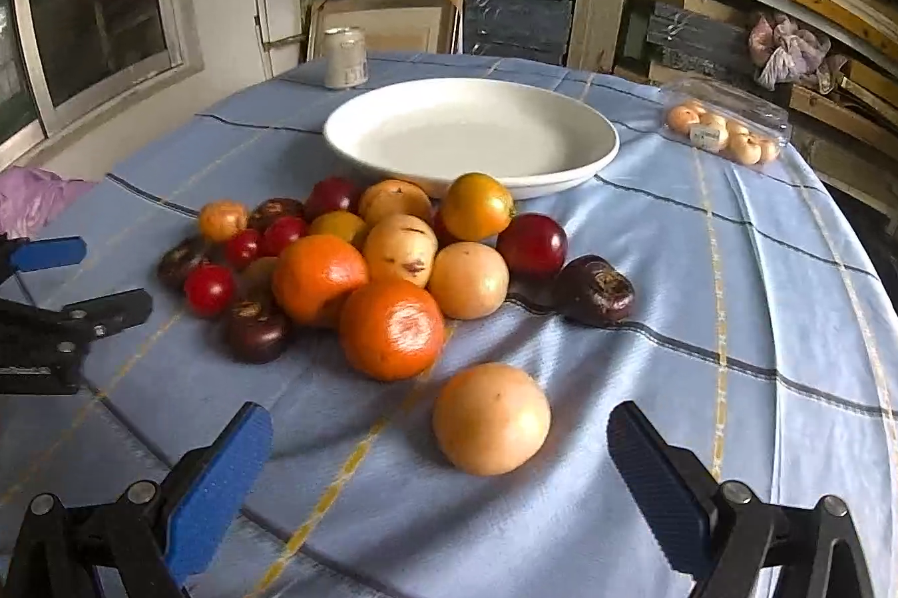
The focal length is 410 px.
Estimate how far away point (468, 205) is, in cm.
20.5
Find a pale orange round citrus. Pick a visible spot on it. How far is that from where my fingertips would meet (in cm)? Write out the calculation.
Where the fingertips would meet: pixel (442, 404), depth ~ 12.9 cm
Pale orange round citrus: pixel (391, 326), depth ~ 16.5 cm
Ahead = object depth - fingertip depth = 16.5 - 12.9 = 3.6 cm
Right of the fingertips ~ -2.0 cm
Down from the fingertips ~ -2.2 cm
Distance = sqrt(ahead**2 + right**2 + down**2) = sqrt(3.6**2 + (-2.0)**2 + (-2.2)**2) = 4.7 cm
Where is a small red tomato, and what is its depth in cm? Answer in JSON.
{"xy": [210, 285], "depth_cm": 20.6}
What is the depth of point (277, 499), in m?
0.141
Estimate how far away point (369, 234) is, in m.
0.208
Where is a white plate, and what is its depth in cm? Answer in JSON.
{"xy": [428, 132], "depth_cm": 37.7}
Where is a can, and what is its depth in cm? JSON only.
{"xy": [343, 44], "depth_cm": 47.6}
